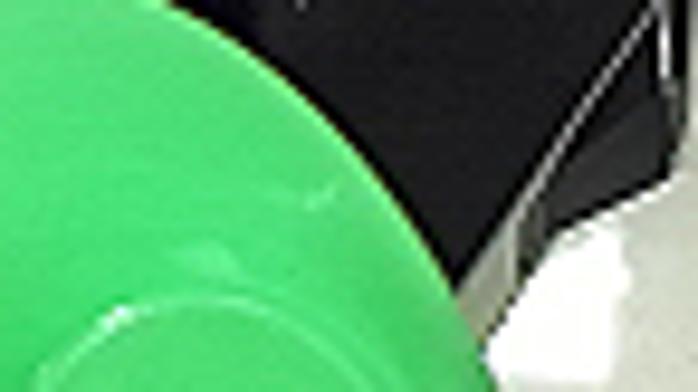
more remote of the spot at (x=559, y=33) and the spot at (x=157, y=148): the spot at (x=559, y=33)
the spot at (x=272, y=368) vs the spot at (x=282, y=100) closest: the spot at (x=282, y=100)
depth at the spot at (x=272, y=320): 0.170 m
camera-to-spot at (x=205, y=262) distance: 0.173 m
